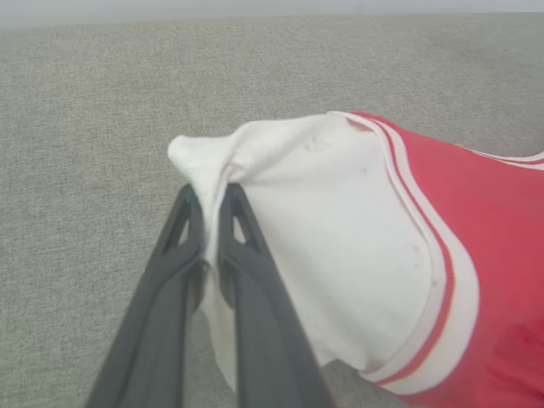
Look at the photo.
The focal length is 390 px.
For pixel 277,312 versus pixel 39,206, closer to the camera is pixel 277,312.
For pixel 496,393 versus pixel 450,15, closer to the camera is pixel 496,393.
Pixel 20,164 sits 21 cm from the camera.
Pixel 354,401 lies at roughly 19 cm from the camera.
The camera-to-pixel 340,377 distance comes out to 19 cm.
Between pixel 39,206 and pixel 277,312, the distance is 18 cm.
